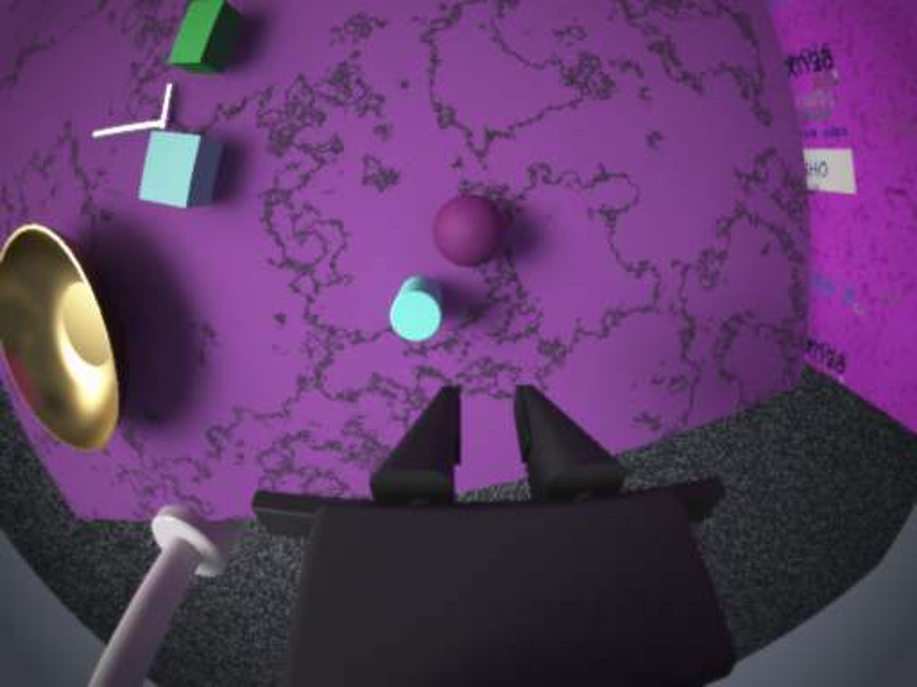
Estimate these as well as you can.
Operator: Estimate how much forward motion is left before the fingertips come level with the cylinder. Tell me briefly.
Robot: Approx. 7.8 cm.
Operator: What is the projected distance from the fingertips to the bowl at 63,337 along the approach direction? Tell me briefly.
Robot: I'd say 10.5 cm.
Operator: Distance from the end of the fingers to the point at 758,390, please. Tell me briefly.
Robot: 29.6 cm, roughly.
Operator: how far from the block seen at 179,169 are the gripper tips right now
Tell me briefly.
Robot: About 21.7 cm straight-line.
